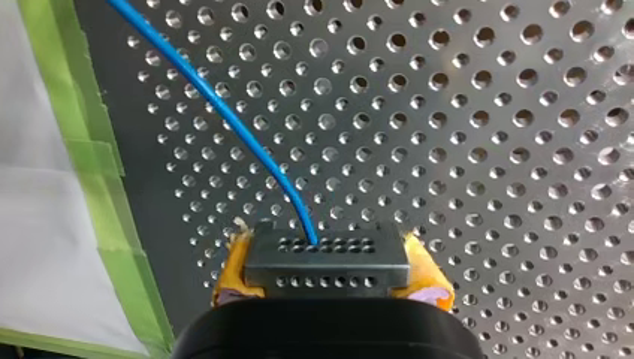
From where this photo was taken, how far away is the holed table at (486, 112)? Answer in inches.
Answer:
9.0 inches
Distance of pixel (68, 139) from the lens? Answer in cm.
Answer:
31.1 centimeters
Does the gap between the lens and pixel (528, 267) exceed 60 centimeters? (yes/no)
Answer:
no
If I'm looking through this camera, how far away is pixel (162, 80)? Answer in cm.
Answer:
26.6 centimeters
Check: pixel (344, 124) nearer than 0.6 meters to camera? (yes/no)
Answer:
yes
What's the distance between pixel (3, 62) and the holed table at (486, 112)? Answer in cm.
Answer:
30.5 centimeters
